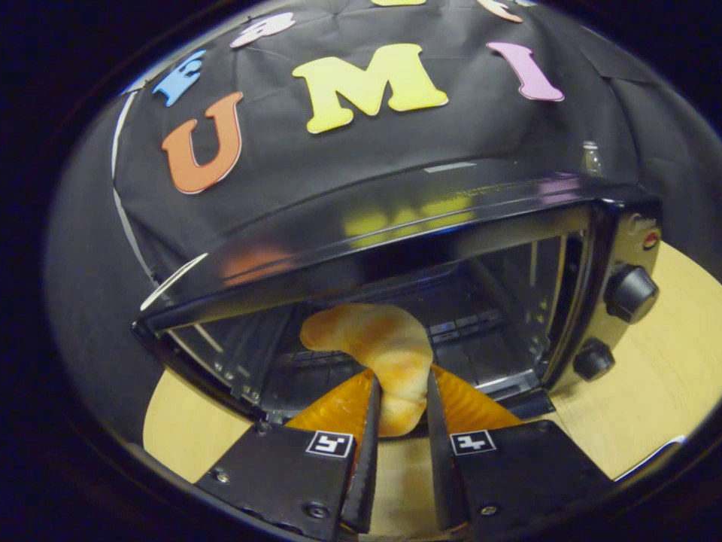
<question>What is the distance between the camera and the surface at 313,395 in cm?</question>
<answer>19.7</answer>
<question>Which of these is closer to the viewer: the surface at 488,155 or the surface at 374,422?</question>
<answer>surface at 374,422</answer>
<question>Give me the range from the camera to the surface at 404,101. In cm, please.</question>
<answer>43.2</answer>
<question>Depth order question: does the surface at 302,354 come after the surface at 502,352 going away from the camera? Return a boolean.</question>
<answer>true</answer>
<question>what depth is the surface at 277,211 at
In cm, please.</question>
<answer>56.4</answer>
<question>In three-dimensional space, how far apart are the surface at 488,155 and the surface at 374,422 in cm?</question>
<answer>61.3</answer>
